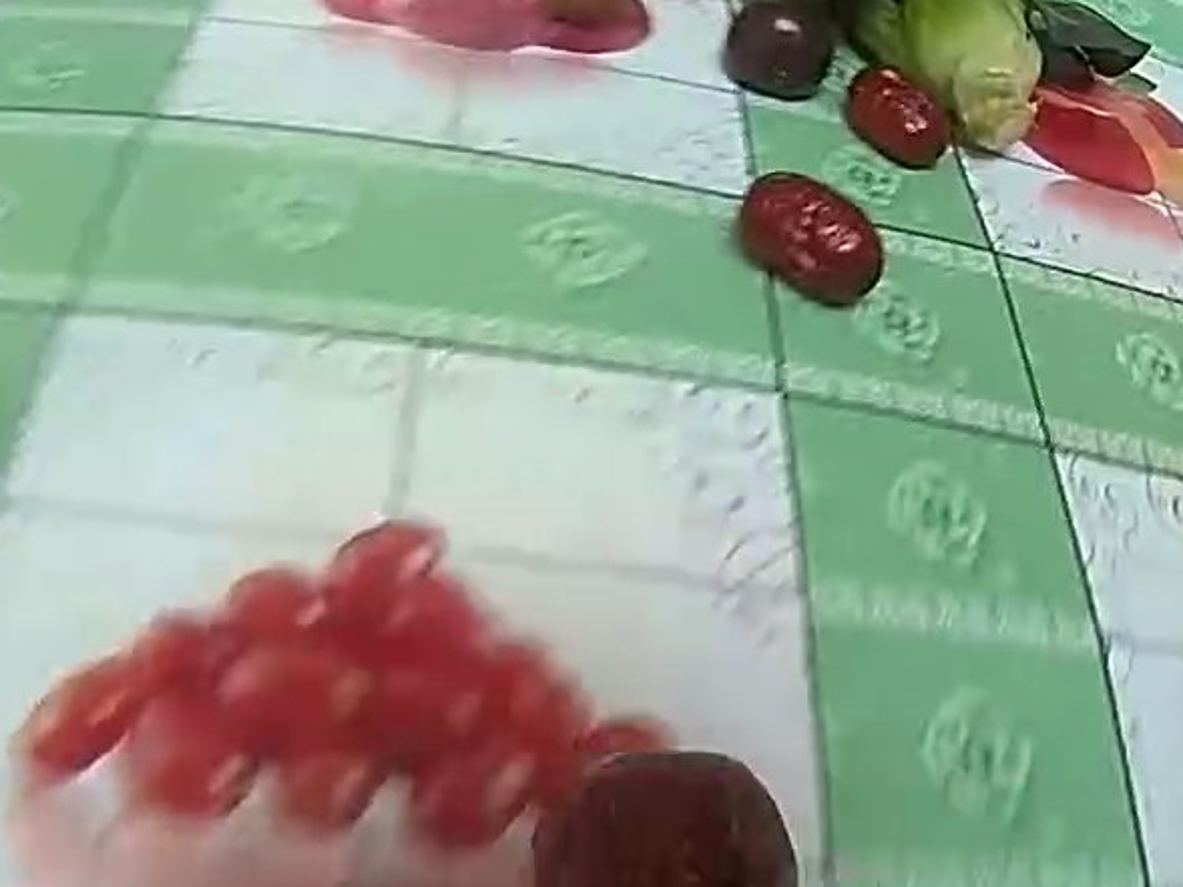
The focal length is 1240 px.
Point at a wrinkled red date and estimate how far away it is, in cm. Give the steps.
Position in the image: (796, 225)
Opposite edges: (746, 196), (878, 277)
Size in the image = sqrt((878 - 746)^2 + (277 - 196)^2) = 155 px
Physical size: about 3.1 cm
Distance from the camera = focal length * physical size / size in the image = 1240 * 3.1 / 155 = 24.8 cm
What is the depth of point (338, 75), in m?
0.26
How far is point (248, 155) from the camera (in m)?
0.23
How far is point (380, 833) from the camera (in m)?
0.17
